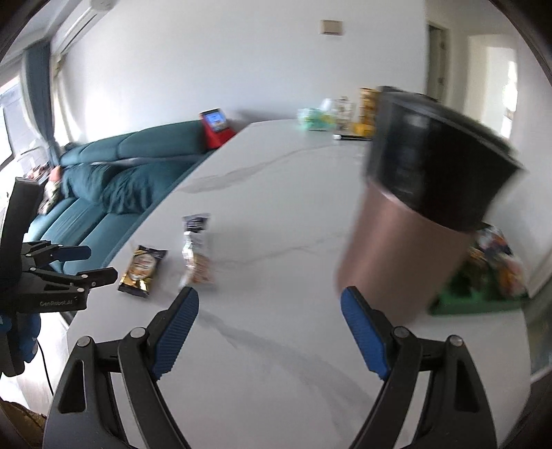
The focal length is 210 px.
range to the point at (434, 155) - 10.1 centimeters
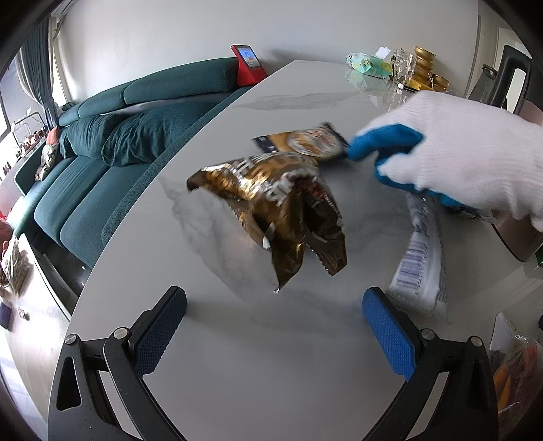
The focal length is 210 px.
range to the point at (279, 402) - 7.9 centimeters
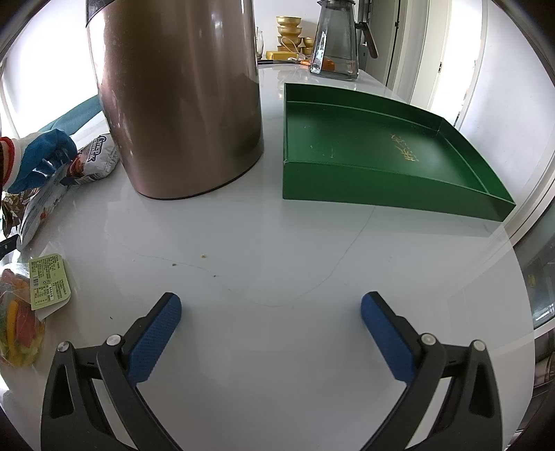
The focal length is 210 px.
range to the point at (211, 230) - 14.3 centimeters
